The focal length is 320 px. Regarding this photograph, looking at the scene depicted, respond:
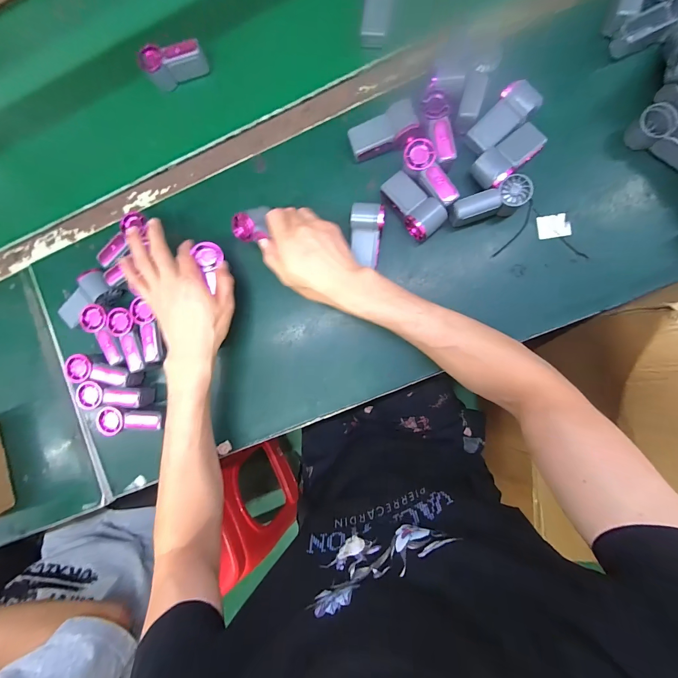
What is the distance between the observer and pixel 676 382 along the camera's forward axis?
36.5cm

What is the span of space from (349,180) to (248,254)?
183 millimetres

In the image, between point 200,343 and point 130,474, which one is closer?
point 200,343

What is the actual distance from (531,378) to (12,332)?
0.755m

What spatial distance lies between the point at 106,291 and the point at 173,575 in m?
0.385

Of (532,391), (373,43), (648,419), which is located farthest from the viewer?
(373,43)

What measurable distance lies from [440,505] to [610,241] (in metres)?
0.405

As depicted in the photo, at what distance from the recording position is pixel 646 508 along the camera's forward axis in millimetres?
234

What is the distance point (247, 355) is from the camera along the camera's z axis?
1.646 feet

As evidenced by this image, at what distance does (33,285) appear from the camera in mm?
522

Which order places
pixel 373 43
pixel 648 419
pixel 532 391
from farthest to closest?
pixel 373 43 > pixel 648 419 > pixel 532 391

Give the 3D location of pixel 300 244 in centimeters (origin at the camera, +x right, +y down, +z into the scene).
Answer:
(-4.4, -10.9, 37.4)

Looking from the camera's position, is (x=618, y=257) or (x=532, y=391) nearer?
(x=532, y=391)

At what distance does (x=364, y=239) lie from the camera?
1.421 ft

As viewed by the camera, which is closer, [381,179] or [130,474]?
[381,179]

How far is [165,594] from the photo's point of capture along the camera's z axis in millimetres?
337

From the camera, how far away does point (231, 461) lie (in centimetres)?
87.2

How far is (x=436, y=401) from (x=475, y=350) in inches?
8.13

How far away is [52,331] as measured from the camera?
1.685 feet

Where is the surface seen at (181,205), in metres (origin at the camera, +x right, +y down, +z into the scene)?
(-0.238, -0.201, 0.489)

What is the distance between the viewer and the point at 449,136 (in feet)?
1.369

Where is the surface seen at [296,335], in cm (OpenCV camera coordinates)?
(-6.3, -0.5, 48.5)

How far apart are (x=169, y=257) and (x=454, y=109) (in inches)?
16.43
